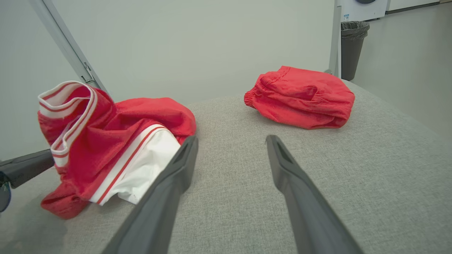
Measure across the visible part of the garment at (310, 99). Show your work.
Real size ≈ 13.8 cm
Opposite edges: (254, 86), (351, 109)
Apparent size = √((351 − 254)² + (109 − 86)²) = 100 px
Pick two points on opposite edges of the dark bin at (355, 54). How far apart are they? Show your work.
Real size ≈ 29.6 cm
Opposite edges: (355, 21), (355, 72)
Apparent size = 72 − 21 = 51 px
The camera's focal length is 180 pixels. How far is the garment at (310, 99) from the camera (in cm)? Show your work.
Distance from the camera = focal length × real size / apparent size = 180 × 13.8 / 100 = 24.8 cm
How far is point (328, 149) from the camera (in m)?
0.22
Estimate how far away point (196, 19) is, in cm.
58.5
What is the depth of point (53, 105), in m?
0.17
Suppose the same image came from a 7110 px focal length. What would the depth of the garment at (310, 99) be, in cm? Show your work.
Distance from the camera = focal length × real size / apparent size = 7110 × 13.8 / 100 = 981.2 cm
